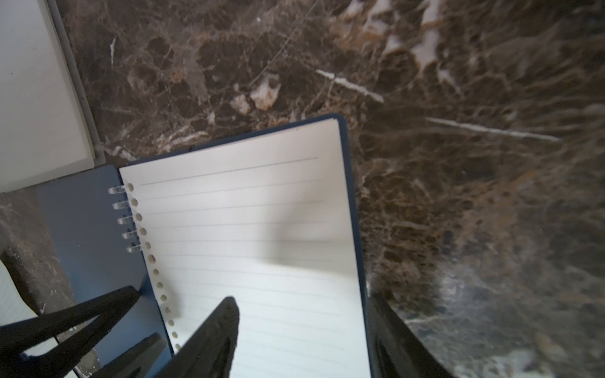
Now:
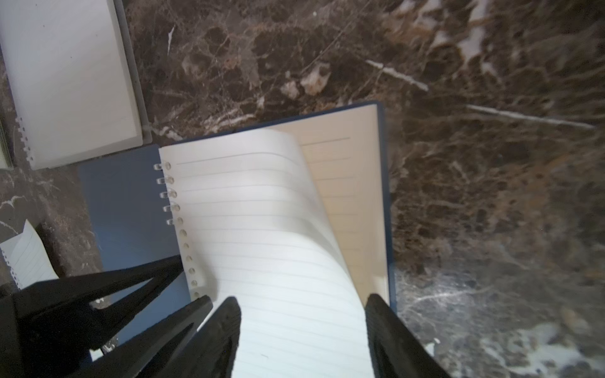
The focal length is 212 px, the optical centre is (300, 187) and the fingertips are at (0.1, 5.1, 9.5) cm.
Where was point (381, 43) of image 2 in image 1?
[330, 51]
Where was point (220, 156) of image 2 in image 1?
[180, 177]
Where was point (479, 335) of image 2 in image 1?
[453, 363]
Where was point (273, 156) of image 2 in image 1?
[233, 176]
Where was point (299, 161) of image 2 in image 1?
[260, 182]
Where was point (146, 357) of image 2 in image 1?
out of view
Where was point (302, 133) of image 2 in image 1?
[260, 151]
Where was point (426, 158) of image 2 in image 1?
[387, 176]
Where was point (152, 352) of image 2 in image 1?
out of view
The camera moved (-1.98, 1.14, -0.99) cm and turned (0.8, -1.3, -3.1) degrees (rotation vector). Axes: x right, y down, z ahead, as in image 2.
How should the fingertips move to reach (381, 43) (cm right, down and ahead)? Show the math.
Same point in image 1: (330, 51)
Lens distortion: small
Without the rotation = (330, 51) rotated by (-0.8, 1.3, 3.1) degrees = (342, 57)
Parallax in x = 342 - 381 = -39 px
Pixels from centre = 342 - 300 = 42 px
Depth = (focal length * move right - pixels from centre * move ahead) / parallax = (212 * (-1.98) - 42 * (-0.99)) / (-39) = (-419.76 - (-41.58)) / (-39) = -378.18 / (-39) = 9.7 cm
Right of the camera ≈ 3.7 cm
Down from the camera ≈ -6.1 cm
Offset = (right, down, depth) - fingertips = (3.7, -6.1, 9.7) - (0.1, 5.1, 9.5) = (3.6, -11.2, 0.2) cm
Between the fingers? no
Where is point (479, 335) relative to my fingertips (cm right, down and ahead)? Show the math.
Same point in image 1: (453, 363)
Lens distortion: small
Without the rotation = (453, 363) rotated by (-0.8, 1.3, 3.1) degrees = (452, 379)
Parallax in y = 379 - 335 = 44 px
Pixels from centre = 379 - 187 = 192 px
Depth = (focal length * move down - pixels from centre * move ahead) / parallax = (212 * 1.14 - 192 * (-0.99)) / 44 = (241.68 - (-190.08)) / 44 = 431.76 / 44 = 9.8 cm
Right of the camera ≈ 8.3 cm
Down from the camera ≈ 6.4 cm
Offset = (right, down, depth) - fingertips = (8.3, 6.4, 9.8) - (0.1, 5.1, 9.5) = (8.2, 1.3, 0.3) cm
Between the fingers? no
